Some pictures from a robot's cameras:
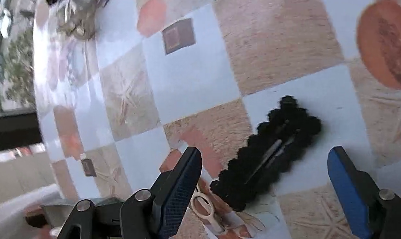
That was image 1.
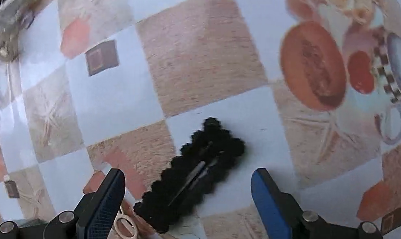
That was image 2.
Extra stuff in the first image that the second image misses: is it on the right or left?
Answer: Left.
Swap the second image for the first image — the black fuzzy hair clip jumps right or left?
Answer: Right.
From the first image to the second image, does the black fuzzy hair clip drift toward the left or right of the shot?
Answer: Left.
